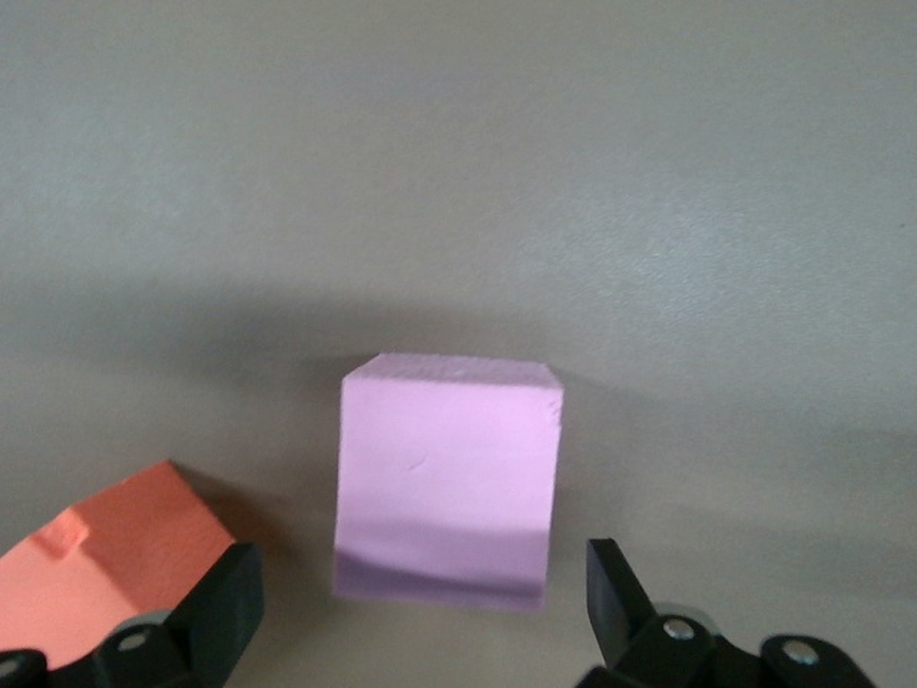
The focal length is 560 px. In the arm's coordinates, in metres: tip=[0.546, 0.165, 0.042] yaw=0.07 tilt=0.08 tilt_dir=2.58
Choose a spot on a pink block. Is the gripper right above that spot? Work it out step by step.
Pink block: pixel (450, 437)
Where the gripper would land: (425, 548)
Offset right in the picture ≈ 0.010 m
Offset up in the picture ≈ 0.035 m
Picture right, in the arm's axes = (cos(yaw), sin(yaw)) = (cos(0.07), sin(0.07)) = (0.998, 0.070)
Picture up, in the arm's axes = (-sin(yaw), cos(yaw)) = (-0.070, 0.998)
Move = offset right * picture right + offset up * picture up = 0.010 * (0.998, 0.070) + 0.035 * (-0.070, 0.998) = (0.008, 0.036) m
Goal = tip + move = (0.546, 0.165) + (0.008, 0.036) = (0.554, 0.201) m
Length of the move = sqrt(0.008^2 + 0.036^2) = 0.037 m
Lined up (within 0.02 m)? 0.037 >= 0.02, so no
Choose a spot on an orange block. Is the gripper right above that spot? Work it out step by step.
Orange block: pixel (129, 551)
Where the gripper would land: (425, 548)
Offset right in the picture ≈ -0.095 m
Offset up in the picture ≈ -0.005 m
Picture right, in the arm's axes = (cos(yaw), sin(yaw)) = (cos(0.07), sin(0.07)) = (0.998, 0.070)
Picture up, in the arm's axes = (-sin(yaw), cos(yaw)) = (-0.070, 0.998)
Move = offset right * picture right + offset up * picture up = -0.095 * (0.998, 0.070) + (-0.005) * (-0.070, 0.998) = (-0.094, -0.012) m
Goal = tip + move = (0.546, 0.165) + (-0.094, -0.012) = (0.452, 0.153) m
Length of the move = sqrt((-0.094)^2 + (-0.012)^2) = 0.095 m
Lined up (within 0.02 m)? 0.095 >= 0.02, so no
